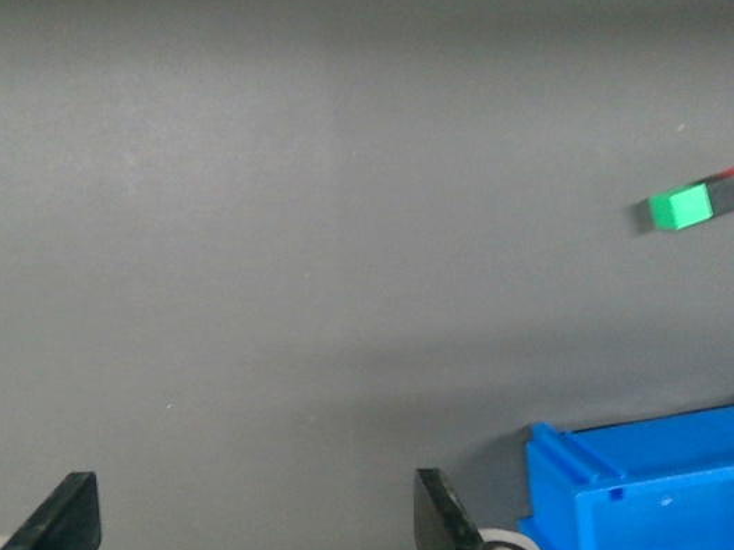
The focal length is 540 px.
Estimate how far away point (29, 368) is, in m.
0.59
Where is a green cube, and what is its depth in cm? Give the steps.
Pixel: (683, 206)
Edge pixels: (675, 190), (686, 226)
Apparent span = sqrt((686 - 675)**2 + (226 - 190)**2) = 38 px
True span ~ 3.8 cm
Distance = focal length * true span / apparent span = 540 * 3.8 / 38 = 54.0 cm
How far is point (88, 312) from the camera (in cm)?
58.2
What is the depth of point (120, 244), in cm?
57.1
